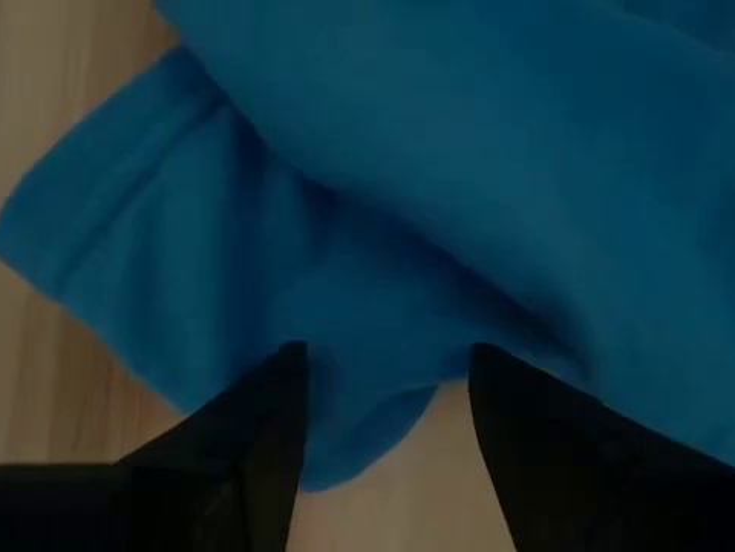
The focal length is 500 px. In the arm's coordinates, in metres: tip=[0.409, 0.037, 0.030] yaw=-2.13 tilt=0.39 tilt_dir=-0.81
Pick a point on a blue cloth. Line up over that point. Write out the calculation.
Blue cloth: at (394, 181)
Going straight down, the gripper lands at: (395, 363)
Offset right in the image ≈ -0.002 m
Offset up in the image ≈ 0.040 m
Image right, in the arm's axes = (cos(yaw), sin(yaw)) = (cos(-2.13), sin(-2.13)) = (-0.531, -0.848)
Image up, in the arm's axes = (-sin(yaw), cos(yaw)) = (0.848, -0.531)
Move = offset right × image right + offset up × image up = -0.002 × (-0.531, -0.848) + 0.040 × (0.848, -0.531) = (0.035, -0.020) m
Target = tip + move = (0.409, 0.037) + (0.035, -0.020) = (0.444, 0.017) m
Length of the move = √(0.035² + (-0.020)²) = 0.040 m
Already lined up (within 0.02 m)? 0.040 ≥ 0.02, so no
